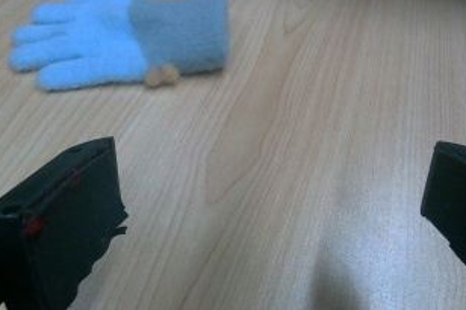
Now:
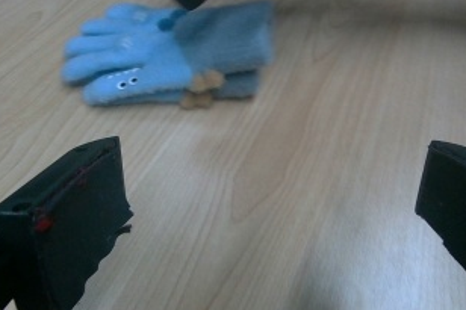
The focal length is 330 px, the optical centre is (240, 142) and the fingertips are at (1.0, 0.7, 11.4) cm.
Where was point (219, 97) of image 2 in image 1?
[187, 72]
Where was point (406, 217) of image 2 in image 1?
[388, 185]
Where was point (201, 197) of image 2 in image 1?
[173, 180]
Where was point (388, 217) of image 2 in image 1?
[370, 187]
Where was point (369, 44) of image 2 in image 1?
[342, 13]
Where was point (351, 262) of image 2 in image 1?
[335, 236]
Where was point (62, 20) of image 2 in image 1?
[10, 1]
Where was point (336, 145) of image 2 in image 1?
[313, 117]
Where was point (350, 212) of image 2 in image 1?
[331, 185]
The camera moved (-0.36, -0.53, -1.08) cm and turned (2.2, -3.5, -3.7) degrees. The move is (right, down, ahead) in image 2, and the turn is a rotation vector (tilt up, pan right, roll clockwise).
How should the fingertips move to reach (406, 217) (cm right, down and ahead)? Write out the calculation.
Same point in image 1: (388, 185)
Lens distortion: small
With the camera's turn undone = (388, 185) rotated by (-2.2, 3.5, 3.7) degrees = (410, 210)
Parallax in y = 210 - 217 = -7 px, too small to triangulate
Depth ~ 15.3 cm
Right of the camera = (x - centre x) * depth / focal length = (406 - 240) * 15.3 / 330 = 7.7 cm
Down from the camera = (y - centre y) * depth / focal length = (217 - 142) * 15.3 / 330 = 3.5 cm
From the fingertips = (right, down, depth) - fingertips = (7.7, 3.5, 15.3) - (1.0, 0.7, 11.4) = (6.7, 2.8, 3.9) cm
Would closing now pinch that exact spot? no
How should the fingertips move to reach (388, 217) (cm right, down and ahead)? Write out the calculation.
Same point in image 1: (370, 187)
Lens distortion: small
With the camera's turn undone = (370, 187) rotated by (-2.2, 3.5, 3.7) degrees = (391, 211)
Parallax in y = 211 - 217 = -6 px, too small to triangulate
Depth ~ 15.3 cm
Right of the camera = (x - centre x) * depth / focal length = (388 - 240) * 15.3 / 330 = 6.9 cm
Down from the camera = (y - centre y) * depth / focal length = (217 - 142) * 15.3 / 330 = 3.5 cm
From the fingertips = (right, down, depth) - fingertips = (6.9, 3.5, 15.3) - (1.0, 0.7, 11.4) = (5.9, 2.8, 3.9) cm
Would closing now pinch that exact spot? no
